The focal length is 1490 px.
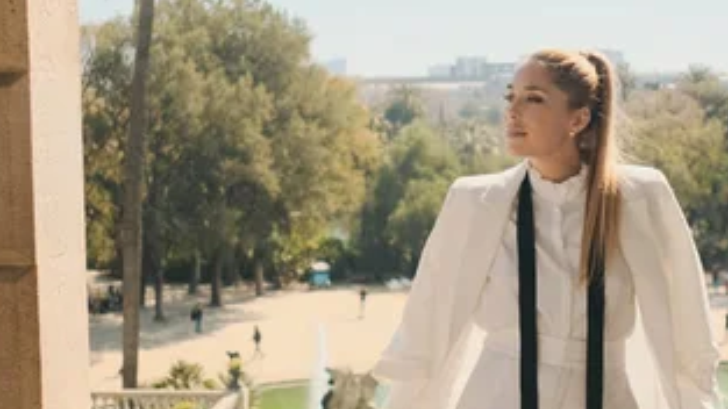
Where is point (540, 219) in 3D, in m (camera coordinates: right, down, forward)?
(0.39, 0.03, 3.31)

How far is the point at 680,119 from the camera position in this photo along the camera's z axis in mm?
58316

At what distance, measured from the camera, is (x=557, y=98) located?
3239 mm

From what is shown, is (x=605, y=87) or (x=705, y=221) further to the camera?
(x=705, y=221)

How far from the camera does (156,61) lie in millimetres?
47973

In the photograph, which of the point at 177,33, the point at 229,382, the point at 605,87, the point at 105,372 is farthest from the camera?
the point at 177,33

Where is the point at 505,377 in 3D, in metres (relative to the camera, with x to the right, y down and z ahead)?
(0.31, 0.37, 3.20)

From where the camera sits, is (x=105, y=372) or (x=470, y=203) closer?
(x=470, y=203)

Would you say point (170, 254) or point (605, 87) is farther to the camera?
point (170, 254)

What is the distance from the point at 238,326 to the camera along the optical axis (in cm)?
4771

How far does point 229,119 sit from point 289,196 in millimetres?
3424

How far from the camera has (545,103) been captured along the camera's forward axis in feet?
10.6

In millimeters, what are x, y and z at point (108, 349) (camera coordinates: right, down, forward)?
(-7490, 4273, 44154)

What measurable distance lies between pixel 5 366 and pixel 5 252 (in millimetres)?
267

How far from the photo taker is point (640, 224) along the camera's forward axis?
328cm

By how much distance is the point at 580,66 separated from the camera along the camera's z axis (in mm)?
3245

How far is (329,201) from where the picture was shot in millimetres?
50239

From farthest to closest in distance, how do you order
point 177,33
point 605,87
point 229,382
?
point 177,33 → point 229,382 → point 605,87

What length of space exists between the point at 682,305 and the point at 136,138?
29179mm

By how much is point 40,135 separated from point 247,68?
4625 centimetres

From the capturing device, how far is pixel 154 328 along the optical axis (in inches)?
1899

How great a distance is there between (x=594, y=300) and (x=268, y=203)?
45973 mm

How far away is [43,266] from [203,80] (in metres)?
44.5
